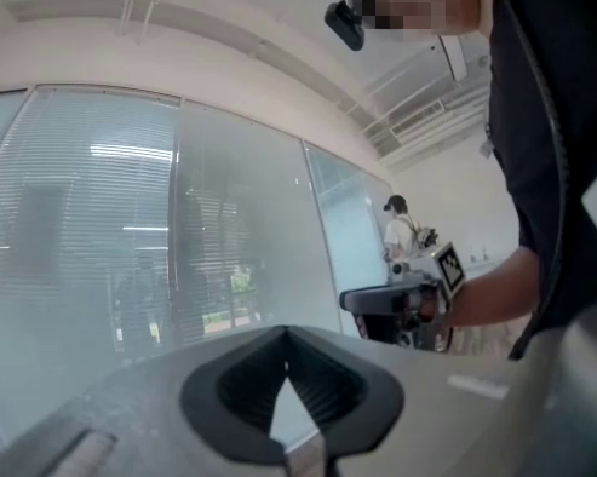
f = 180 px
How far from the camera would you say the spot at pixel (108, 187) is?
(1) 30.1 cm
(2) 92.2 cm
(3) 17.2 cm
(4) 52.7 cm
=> 4
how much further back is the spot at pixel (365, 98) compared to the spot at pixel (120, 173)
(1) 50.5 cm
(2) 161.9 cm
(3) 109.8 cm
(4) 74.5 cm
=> 2
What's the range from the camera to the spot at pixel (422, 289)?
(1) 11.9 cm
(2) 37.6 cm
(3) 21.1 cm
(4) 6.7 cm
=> 3
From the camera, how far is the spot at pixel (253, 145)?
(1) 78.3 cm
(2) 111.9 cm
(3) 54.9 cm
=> 2
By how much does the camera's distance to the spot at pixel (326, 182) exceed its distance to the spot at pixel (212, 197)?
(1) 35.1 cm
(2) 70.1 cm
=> 2
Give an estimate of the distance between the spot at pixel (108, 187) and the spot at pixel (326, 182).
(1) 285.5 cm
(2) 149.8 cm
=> 2
